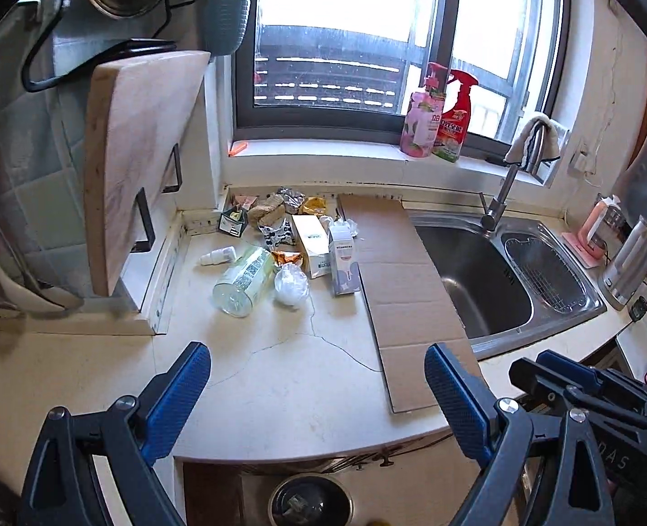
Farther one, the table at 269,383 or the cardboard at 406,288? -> The cardboard is the farther one.
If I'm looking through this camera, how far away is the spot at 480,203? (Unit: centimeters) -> 76.7 centimeters or so.
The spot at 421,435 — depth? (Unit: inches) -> About 11.8 inches from the camera.
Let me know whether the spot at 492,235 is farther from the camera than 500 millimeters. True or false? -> true
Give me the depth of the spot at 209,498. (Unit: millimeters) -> Estimated at 372 millimeters.
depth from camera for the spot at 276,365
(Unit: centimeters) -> Around 35.5 centimeters.
